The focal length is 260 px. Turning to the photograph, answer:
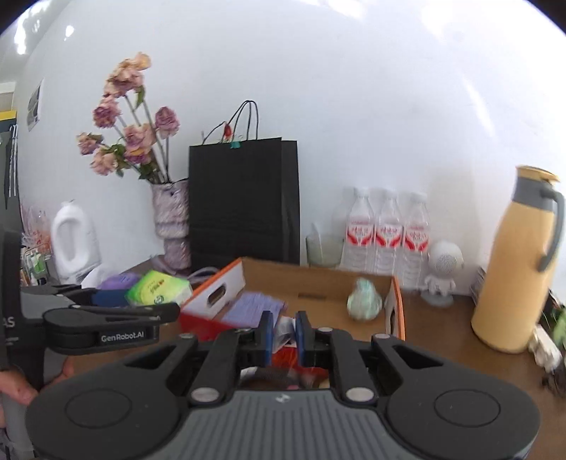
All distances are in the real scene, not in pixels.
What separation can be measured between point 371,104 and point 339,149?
13.2 cm

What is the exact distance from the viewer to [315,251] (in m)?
0.595

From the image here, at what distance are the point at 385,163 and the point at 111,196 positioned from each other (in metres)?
0.973

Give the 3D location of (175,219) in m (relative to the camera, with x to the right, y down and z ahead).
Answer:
(-0.283, -0.092, 0.638)

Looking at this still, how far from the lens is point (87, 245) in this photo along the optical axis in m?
0.479

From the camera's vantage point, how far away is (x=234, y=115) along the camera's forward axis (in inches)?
21.69

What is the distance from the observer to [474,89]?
0.382 m

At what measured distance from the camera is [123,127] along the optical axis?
0.713 metres

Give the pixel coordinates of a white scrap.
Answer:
[284, 327]

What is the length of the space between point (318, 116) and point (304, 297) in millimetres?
407

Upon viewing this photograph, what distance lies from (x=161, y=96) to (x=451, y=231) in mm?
904

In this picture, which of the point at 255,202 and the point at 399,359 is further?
the point at 255,202

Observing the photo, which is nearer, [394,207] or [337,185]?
[394,207]

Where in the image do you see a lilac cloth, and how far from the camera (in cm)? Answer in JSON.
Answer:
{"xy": [253, 308], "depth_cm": 48.3}

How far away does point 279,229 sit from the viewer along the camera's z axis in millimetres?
535

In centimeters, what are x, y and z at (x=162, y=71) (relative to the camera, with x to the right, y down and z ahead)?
(-39.0, -58.7, 62.4)

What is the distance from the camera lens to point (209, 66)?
1.889 feet

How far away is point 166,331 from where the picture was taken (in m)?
0.427

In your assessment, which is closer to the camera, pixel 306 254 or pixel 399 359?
pixel 399 359
